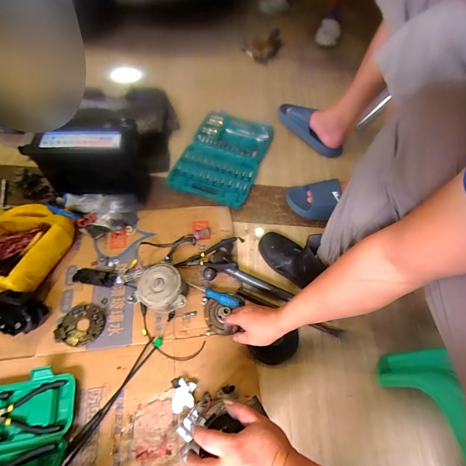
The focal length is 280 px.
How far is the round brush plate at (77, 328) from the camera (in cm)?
62.8
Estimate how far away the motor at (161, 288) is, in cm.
65.4
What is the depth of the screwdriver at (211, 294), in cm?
67.5
